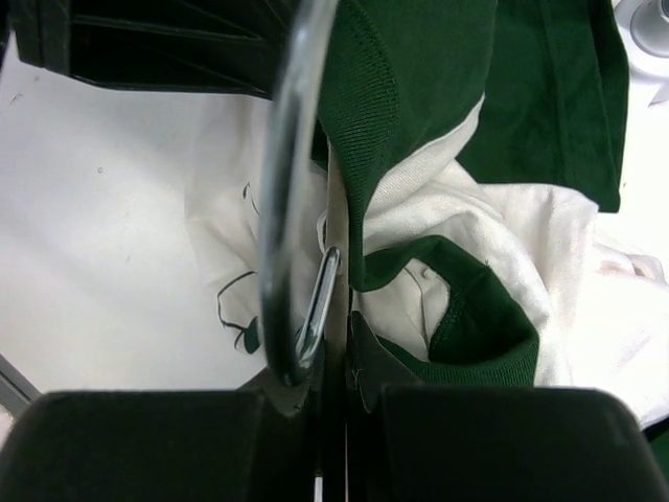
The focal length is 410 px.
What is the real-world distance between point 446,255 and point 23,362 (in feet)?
0.981

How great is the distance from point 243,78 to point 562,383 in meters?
0.160

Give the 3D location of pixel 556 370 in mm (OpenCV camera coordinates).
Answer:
(84, 45, 158)

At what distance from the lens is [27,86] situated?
11.95 inches

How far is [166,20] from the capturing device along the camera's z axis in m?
0.101

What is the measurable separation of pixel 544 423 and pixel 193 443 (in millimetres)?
28

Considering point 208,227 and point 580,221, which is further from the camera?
point 208,227

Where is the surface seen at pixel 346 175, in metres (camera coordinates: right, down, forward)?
(0.002, -0.022, 0.117)

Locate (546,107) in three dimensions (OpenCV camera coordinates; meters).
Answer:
(0.115, -0.082, 0.227)

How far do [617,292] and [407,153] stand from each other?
115 millimetres

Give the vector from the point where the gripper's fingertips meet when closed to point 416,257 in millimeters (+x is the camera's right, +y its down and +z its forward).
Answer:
(35, -22, 26)

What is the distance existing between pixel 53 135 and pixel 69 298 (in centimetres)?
12.0

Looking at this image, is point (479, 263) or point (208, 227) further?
point (208, 227)

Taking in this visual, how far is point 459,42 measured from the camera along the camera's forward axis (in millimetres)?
136

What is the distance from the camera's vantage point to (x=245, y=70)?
0.127m

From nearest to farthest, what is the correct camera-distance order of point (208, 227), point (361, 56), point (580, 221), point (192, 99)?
point (361, 56) < point (580, 221) < point (208, 227) < point (192, 99)

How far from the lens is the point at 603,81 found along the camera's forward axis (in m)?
0.219

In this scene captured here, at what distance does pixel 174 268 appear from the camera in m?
0.273

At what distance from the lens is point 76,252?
0.285 meters

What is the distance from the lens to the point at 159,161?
28.1 centimetres

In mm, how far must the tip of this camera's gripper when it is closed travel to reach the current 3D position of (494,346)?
65

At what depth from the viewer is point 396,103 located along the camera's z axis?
0.382ft

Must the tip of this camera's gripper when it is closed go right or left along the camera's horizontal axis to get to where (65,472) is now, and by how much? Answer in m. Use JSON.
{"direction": "left", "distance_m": 0.018}

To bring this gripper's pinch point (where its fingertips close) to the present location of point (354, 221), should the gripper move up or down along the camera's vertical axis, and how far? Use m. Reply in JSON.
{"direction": "up", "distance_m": 0.033}

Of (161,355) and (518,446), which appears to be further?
(161,355)

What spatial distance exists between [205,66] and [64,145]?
232 mm

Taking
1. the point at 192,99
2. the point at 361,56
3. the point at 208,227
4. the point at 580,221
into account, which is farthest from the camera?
the point at 192,99
